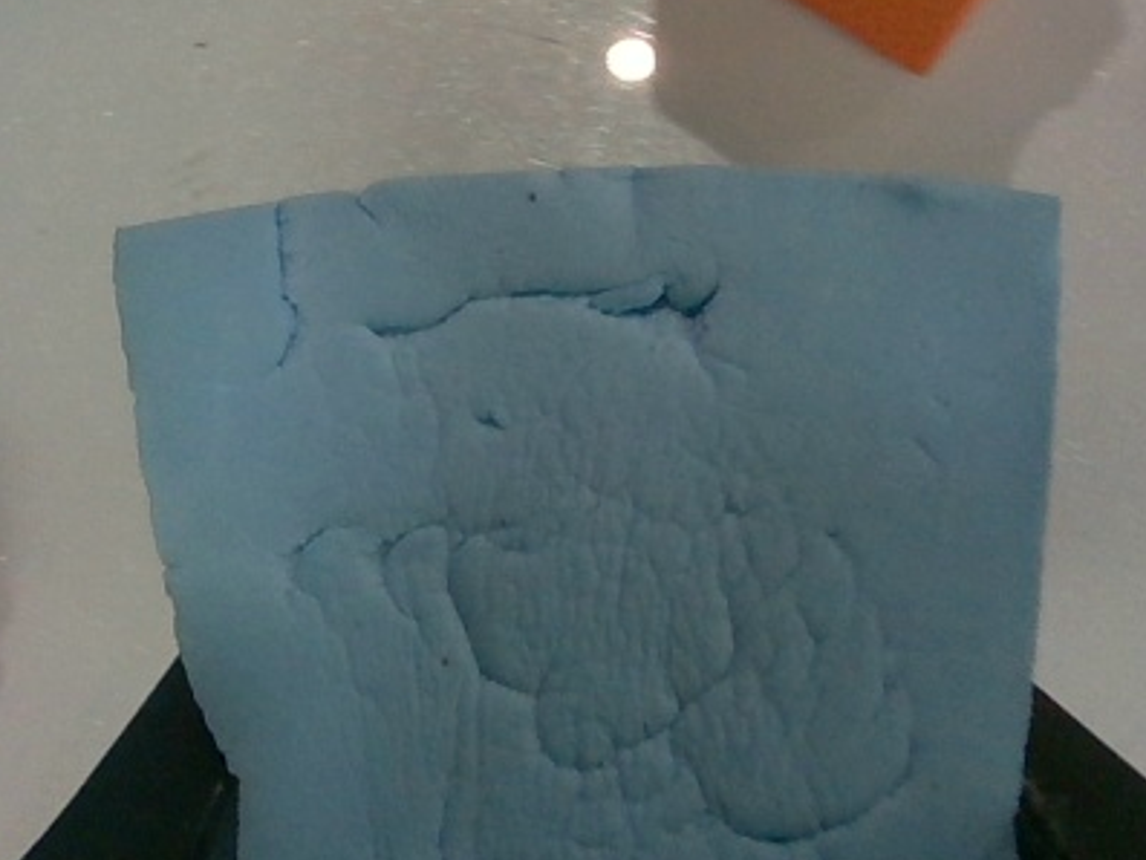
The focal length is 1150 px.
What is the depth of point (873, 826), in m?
0.070
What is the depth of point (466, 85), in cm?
22.7
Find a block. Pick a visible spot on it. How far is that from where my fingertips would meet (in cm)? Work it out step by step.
Where the fingertips would meet: pixel (505, 548), depth ≈ 10.0 cm
Block: pixel (601, 569), depth ≈ 7.3 cm
Forward = object depth - fingertip depth = 7.3 - 10.0 = -2.7 cm
Right of the fingertips ≈ 0.4 cm
Down from the fingertips ≈ -0.5 cm
Straight-line distance = √(forward² + right² + down²) = √((-2.7)² + 0.4² + (-0.5)²) = 2.8 cm
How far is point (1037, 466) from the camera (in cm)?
7.1
